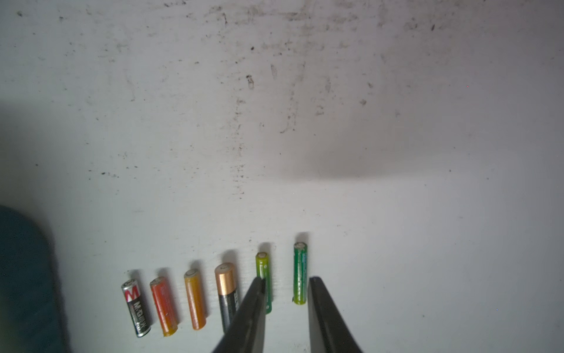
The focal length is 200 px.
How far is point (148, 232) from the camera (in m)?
0.154
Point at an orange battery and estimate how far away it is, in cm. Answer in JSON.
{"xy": [159, 284], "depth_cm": 15.2}
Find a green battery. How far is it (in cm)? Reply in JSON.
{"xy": [300, 246], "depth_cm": 14.6}
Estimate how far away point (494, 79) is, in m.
0.135
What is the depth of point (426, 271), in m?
0.153
